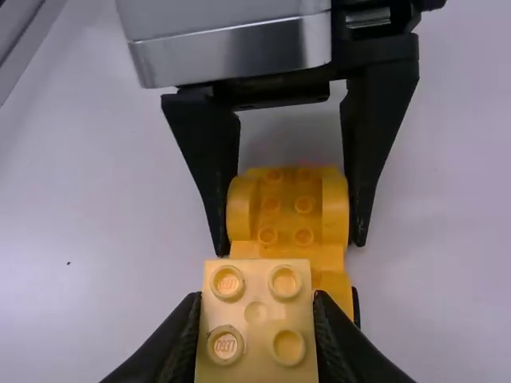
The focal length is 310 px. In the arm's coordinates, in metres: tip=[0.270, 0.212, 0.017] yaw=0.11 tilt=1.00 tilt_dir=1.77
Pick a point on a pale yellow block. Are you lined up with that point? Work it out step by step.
Pale yellow block: at (257, 313)
Spot straight below the gripper: (258, 309)
Error right in the image: about 0.001 m
Error up in the image: about -0.003 m
Image right, in the arm's axes = (cos(yaw), sin(yaw)) = (cos(0.11), sin(0.11)) = (0.994, 0.110)
Image up, in the arm's axes = (-sin(yaw), cos(yaw)) = (-0.110, 0.994)
Move = error right * image right + error up * image up = 0.001 * (0.994, 0.110) + (-0.003) * (-0.110, 0.994) = (0.001, -0.003) m
Target = tip + move = (0.270, 0.212) + (0.001, -0.003) = (0.271, 0.209) m
Distance to move = sqrt(0.001^2 + (-0.003)^2) = 0.003 m
Lined up (within 0.02 m)? 0.003 < 0.02, so yes
